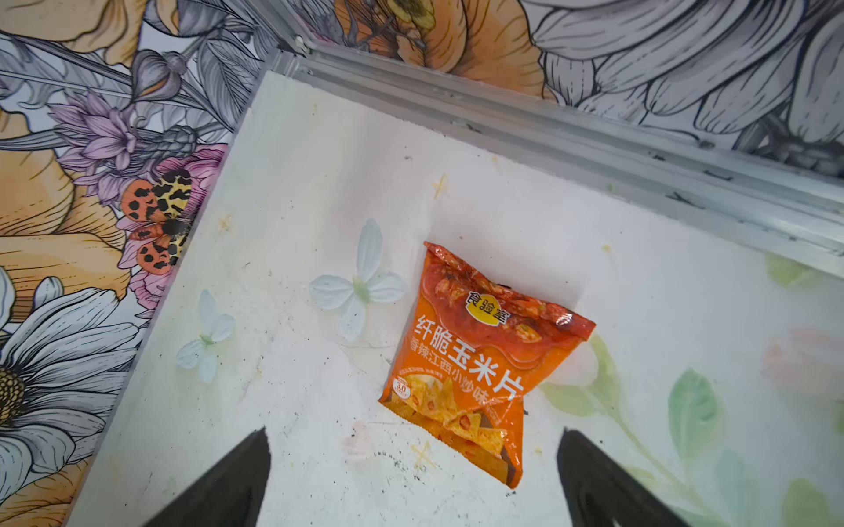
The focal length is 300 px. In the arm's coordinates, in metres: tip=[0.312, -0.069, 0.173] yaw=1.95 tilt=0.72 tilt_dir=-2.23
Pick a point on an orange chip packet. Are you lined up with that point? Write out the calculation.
Orange chip packet: at (475, 365)
Spot straight below the gripper: (480, 380)
Gap right in the image ~ -0.004 m
Gap up in the image ~ 0.009 m
Image right, in the arm's axes = (cos(yaw), sin(yaw)) = (cos(1.95), sin(1.95)) = (-0.370, 0.929)
Image up, in the arm's axes = (-sin(yaw), cos(yaw)) = (-0.929, -0.370)
Move = gap right * image right + gap up * image up = -0.004 * (-0.370, 0.929) + 0.009 * (-0.929, -0.370) = (-0.007, -0.007) m
Target = tip + move = (0.312, -0.069) + (-0.007, -0.007) = (0.305, -0.076) m
Distance to move = sqrt((-0.007)**2 + (-0.007)**2) = 0.010 m
Lined up (within 0.02 m)? 0.010 < 0.02, so yes
